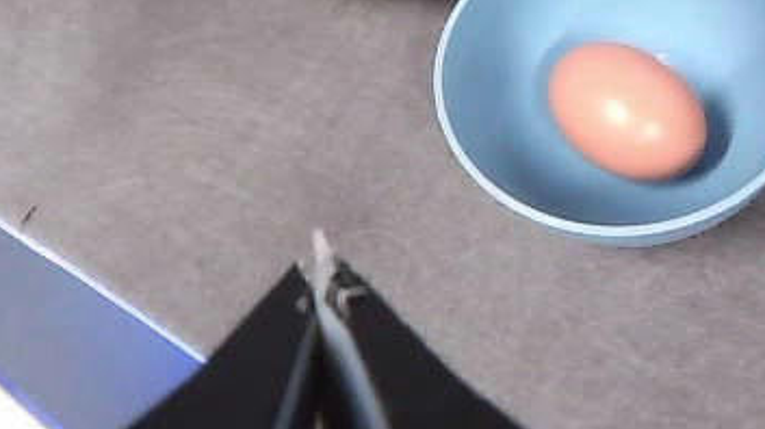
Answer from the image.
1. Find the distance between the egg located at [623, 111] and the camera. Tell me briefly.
Roughly 33.1 cm.
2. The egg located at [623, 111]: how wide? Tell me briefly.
Close to 5.8 cm.
